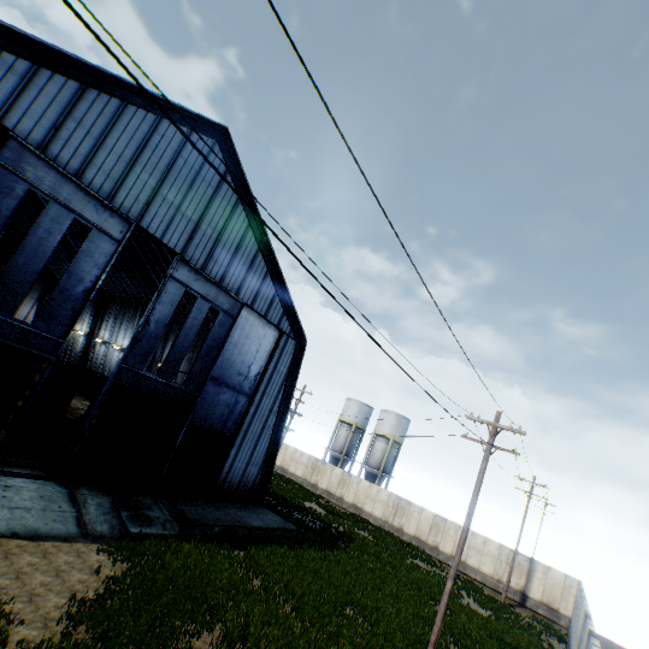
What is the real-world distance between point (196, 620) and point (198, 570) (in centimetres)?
277

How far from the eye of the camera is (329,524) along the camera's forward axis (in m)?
30.5

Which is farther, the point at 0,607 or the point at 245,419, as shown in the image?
the point at 245,419

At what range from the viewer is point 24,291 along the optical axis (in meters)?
13.4

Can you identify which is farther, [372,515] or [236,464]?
[372,515]

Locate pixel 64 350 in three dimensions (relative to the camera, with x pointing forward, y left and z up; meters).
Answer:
(46.48, 31.70, -3.36)

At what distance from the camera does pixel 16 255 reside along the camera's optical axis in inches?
514

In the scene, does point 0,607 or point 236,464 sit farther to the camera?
point 236,464

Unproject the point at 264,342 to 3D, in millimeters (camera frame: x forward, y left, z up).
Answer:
(23064, 3643, -1152)

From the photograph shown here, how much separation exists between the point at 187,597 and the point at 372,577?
12289mm

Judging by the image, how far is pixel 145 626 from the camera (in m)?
9.42

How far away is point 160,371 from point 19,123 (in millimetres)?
10363

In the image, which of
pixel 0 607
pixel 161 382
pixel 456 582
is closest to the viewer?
pixel 0 607

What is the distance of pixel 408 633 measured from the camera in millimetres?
15239

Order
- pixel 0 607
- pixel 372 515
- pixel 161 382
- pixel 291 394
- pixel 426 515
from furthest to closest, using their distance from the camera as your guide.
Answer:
pixel 372 515 > pixel 426 515 > pixel 291 394 > pixel 161 382 > pixel 0 607

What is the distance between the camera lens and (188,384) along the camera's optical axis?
19.1 m

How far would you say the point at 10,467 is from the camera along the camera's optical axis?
14.3 metres

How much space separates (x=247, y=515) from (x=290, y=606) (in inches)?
312

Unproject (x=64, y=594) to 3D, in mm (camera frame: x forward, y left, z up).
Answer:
(9624, 6756, -7016)

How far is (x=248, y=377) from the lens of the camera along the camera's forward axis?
22.5m

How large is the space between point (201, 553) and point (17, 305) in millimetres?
11225

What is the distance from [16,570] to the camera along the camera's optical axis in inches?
385

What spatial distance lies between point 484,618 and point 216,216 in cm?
2740
